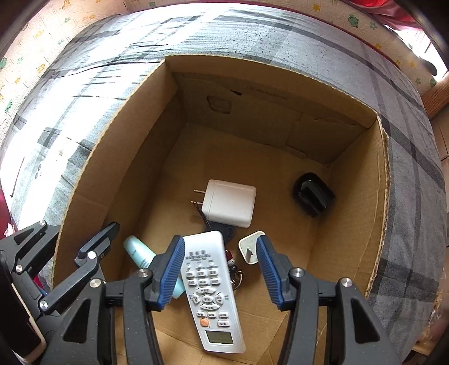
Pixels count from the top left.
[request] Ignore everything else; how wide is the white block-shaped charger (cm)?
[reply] 5.0 cm.
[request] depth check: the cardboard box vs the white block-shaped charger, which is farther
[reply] The cardboard box.
